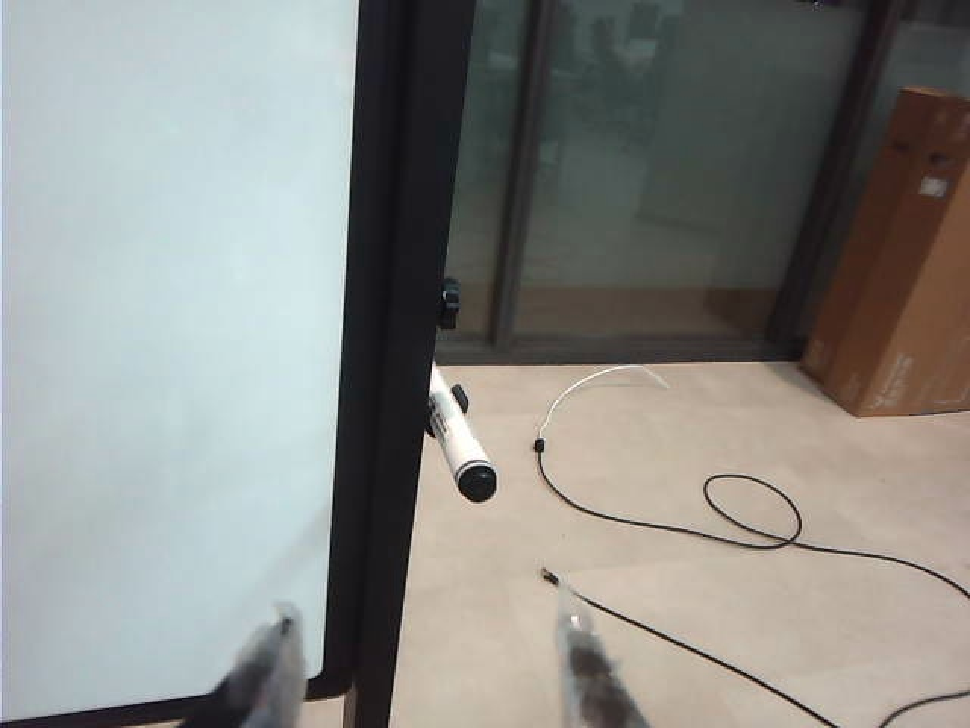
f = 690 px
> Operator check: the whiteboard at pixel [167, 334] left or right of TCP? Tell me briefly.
Left, no doubt.
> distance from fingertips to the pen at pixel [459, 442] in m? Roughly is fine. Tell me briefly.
Estimated at 0.18 m.
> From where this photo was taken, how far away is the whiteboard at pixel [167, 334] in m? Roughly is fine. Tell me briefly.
Depth: 0.26 m.
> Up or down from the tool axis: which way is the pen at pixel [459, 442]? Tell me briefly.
It's down in the gripper's frame.
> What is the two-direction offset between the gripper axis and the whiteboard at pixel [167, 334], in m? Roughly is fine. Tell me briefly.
You'd move 0.12 m to the left and 0.05 m down.
